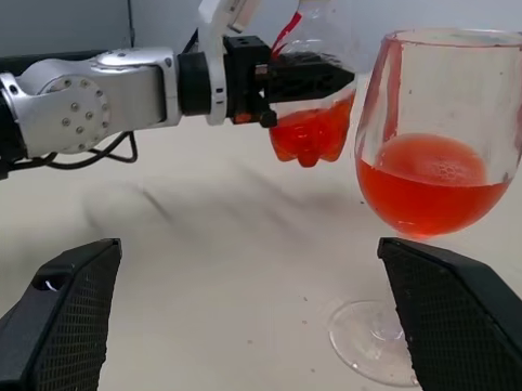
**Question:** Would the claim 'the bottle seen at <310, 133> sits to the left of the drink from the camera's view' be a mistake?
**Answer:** no

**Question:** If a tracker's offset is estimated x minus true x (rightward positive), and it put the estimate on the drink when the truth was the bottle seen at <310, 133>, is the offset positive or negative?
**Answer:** positive

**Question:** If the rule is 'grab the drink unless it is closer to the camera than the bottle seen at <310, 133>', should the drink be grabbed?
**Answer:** no

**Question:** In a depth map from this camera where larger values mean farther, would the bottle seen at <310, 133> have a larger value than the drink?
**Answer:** yes

